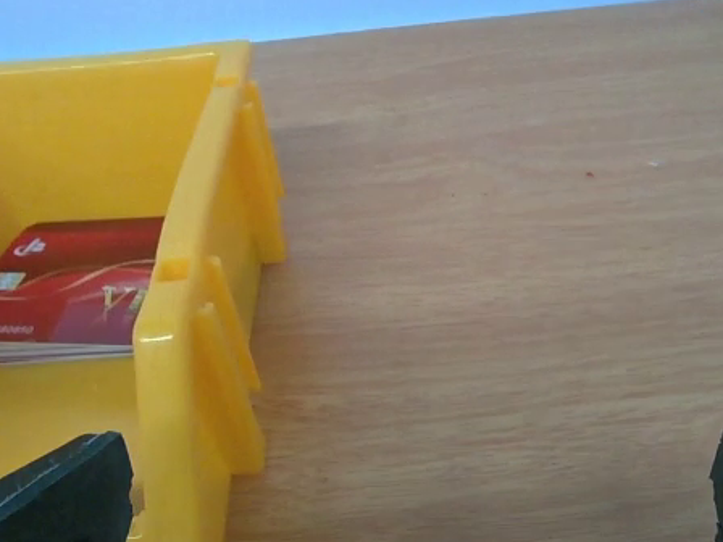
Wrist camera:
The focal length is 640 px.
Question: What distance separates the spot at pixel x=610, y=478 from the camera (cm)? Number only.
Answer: 17.1

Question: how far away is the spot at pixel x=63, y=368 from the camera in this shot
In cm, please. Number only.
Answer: 22.4

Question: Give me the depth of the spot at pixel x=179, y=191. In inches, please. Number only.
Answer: 6.3

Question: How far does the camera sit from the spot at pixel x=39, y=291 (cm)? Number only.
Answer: 22.4

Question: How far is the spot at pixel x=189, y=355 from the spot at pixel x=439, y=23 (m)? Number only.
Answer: 0.368

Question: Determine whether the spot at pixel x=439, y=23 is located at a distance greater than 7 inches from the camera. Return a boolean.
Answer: true

